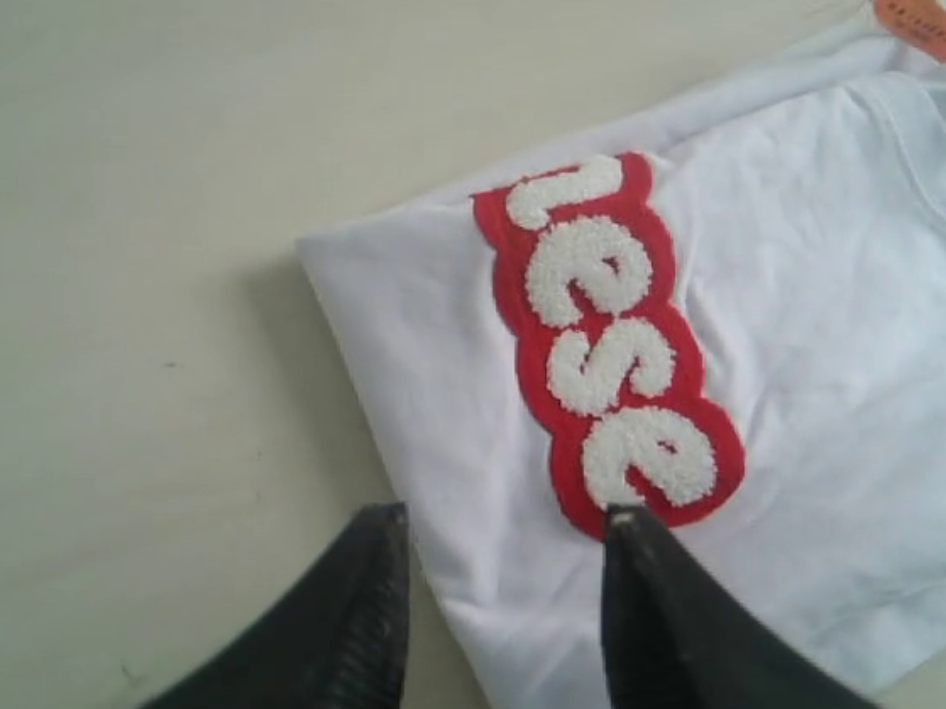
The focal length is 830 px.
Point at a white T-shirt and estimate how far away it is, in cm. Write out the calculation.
Location: (764, 325)
Edges: (660, 107), (888, 681)
Size in the image = sqrt((888 - 660)^2 + (681 - 107)^2) = 618 px
Real size ≈ 22.8 cm
Depth = focal length * real size / size in the image = 830 * 22.8 / 618 = 30.6 cm
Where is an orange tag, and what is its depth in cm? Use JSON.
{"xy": [906, 7], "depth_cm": 33.6}
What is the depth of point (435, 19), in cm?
35.7
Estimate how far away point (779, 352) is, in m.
0.31
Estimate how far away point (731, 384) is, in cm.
30.4
